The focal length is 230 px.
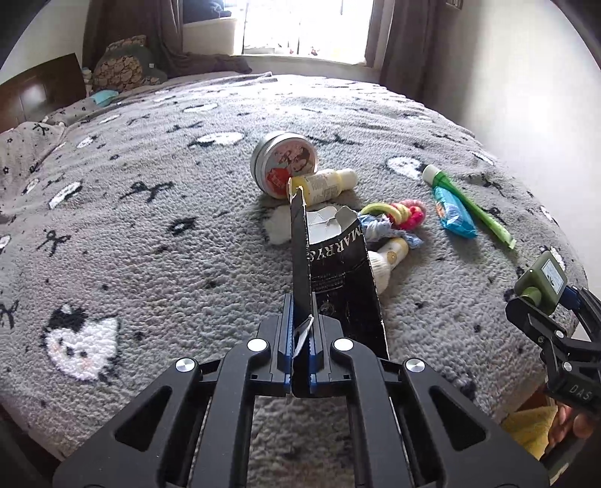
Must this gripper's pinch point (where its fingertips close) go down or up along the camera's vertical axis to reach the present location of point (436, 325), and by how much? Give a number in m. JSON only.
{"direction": "down", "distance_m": 0.028}

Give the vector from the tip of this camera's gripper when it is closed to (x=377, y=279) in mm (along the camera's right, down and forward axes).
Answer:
(53, -9, 22)

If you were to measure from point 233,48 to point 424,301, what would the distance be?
5.791ft

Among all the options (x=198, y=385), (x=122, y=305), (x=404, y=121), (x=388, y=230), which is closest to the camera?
(x=198, y=385)

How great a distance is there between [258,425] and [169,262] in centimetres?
13.8

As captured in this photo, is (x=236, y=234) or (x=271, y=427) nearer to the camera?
(x=271, y=427)

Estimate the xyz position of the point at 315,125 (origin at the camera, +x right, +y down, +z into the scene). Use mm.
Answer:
(27, -218, 396)

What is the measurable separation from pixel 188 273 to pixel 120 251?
0.085m

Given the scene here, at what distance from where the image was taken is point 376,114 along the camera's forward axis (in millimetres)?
528

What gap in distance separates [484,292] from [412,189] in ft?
0.534

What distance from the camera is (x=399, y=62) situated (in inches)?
45.23

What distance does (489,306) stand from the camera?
0.152 metres

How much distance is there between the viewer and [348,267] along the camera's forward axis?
0.116 meters

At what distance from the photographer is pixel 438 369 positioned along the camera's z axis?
11.8 centimetres

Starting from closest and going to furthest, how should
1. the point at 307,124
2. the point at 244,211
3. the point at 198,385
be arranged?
the point at 198,385
the point at 244,211
the point at 307,124

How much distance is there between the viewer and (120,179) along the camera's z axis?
26.1 centimetres

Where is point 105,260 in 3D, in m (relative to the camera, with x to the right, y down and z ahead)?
(-0.183, 0.018, 0.159)

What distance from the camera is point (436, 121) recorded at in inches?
22.95

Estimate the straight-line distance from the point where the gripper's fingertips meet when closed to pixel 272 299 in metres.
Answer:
0.031

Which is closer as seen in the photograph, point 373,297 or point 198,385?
point 198,385

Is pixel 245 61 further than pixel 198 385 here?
Yes

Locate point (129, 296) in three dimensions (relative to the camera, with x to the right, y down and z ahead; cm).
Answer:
(-13.5, 4.3, 14.2)

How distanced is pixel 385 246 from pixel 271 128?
0.996 feet

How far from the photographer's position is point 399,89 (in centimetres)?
130.4

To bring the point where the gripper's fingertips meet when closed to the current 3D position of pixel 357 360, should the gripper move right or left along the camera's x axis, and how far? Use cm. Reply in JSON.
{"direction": "right", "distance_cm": 1.8}

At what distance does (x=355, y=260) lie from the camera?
0.382 feet

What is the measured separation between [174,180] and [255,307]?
0.209 metres
